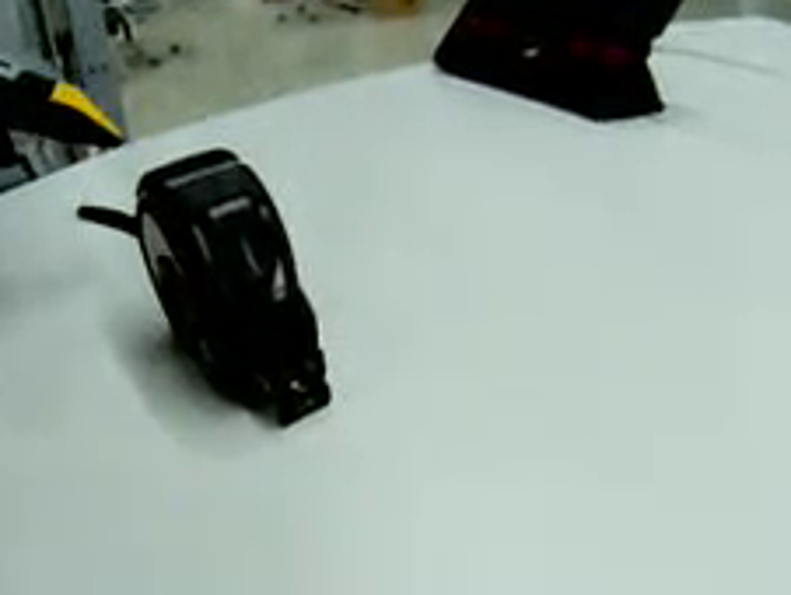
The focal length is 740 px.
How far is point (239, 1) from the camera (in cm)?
468.6
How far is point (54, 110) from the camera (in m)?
0.332
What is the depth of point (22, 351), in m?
0.334
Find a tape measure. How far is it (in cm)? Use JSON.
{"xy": [229, 274], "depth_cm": 26.2}
